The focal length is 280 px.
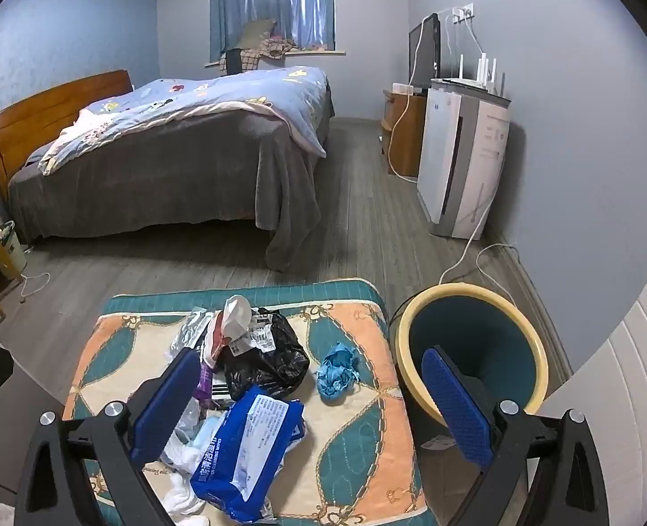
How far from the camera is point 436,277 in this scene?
0.846 metres

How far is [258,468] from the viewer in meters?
0.199

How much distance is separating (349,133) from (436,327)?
2.398 meters

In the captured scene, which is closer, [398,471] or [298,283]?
[398,471]

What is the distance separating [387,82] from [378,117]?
0.446m

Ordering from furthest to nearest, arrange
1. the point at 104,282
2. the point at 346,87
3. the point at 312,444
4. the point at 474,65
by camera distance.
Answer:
1. the point at 346,87
2. the point at 474,65
3. the point at 104,282
4. the point at 312,444

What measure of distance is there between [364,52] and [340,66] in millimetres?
332

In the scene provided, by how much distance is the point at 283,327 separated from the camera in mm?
360

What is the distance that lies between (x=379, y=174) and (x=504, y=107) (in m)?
0.910

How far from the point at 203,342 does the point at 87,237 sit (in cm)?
126.8

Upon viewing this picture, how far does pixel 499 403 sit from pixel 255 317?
0.328m

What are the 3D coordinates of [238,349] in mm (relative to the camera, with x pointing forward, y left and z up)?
(323, 106, -108)

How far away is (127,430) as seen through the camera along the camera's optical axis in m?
0.051

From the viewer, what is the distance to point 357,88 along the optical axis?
8.692 feet

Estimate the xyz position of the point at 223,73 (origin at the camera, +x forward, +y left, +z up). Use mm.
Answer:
(2519, 1140, 2243)

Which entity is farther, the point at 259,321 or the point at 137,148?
the point at 137,148

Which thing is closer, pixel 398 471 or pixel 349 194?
pixel 398 471

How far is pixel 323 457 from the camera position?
0.251m

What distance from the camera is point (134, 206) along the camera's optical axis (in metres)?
0.838

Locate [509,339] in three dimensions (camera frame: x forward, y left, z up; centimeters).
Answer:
(38.8, -32.7, -12.8)

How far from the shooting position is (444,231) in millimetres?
1027

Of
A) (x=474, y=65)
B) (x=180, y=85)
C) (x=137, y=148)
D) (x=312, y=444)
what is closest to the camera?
(x=312, y=444)

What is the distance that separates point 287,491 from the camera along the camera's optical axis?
218 millimetres
